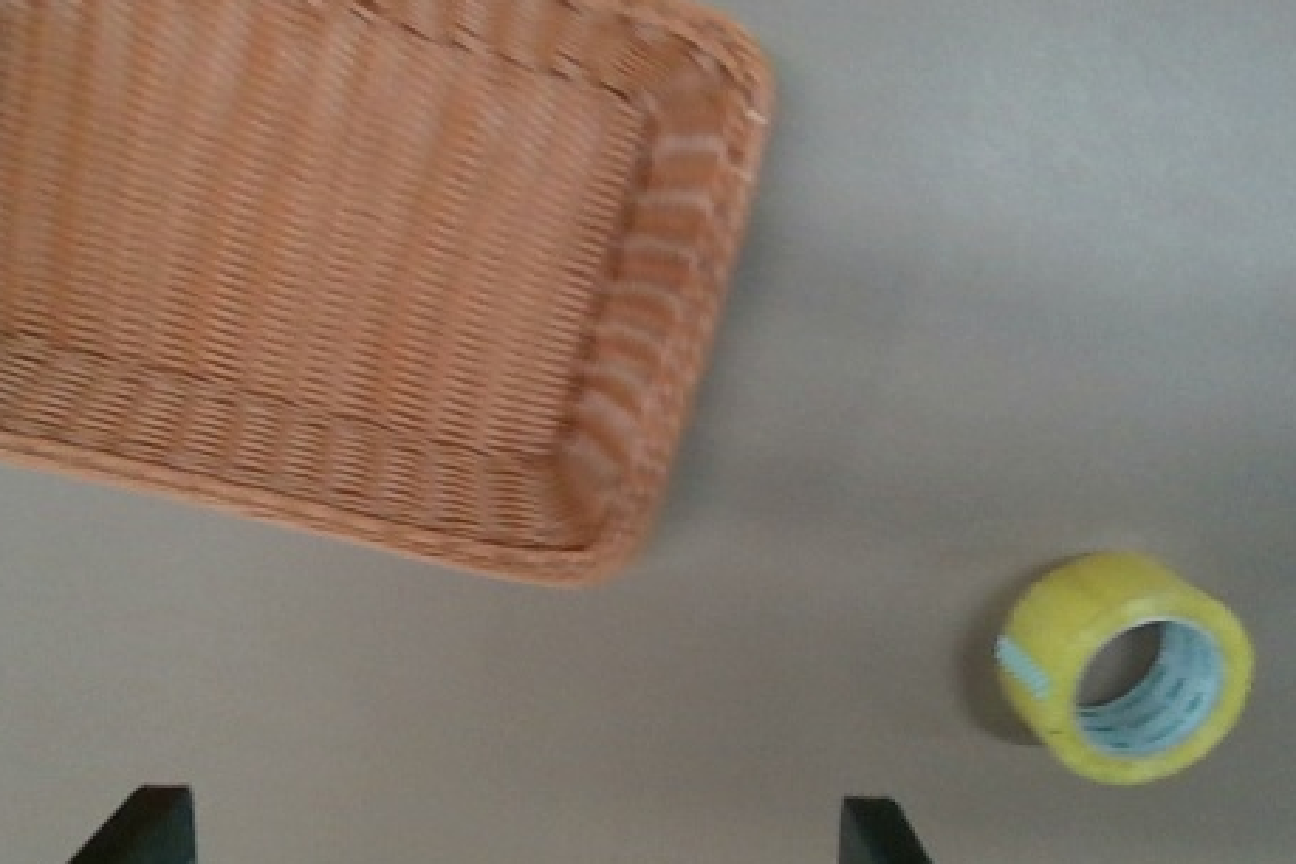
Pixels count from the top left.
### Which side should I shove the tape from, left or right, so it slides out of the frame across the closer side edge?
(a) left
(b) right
(a) left

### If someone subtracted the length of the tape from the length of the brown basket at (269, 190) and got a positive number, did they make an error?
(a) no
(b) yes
(a) no

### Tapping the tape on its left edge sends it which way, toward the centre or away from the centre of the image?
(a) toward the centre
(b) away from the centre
(b) away from the centre

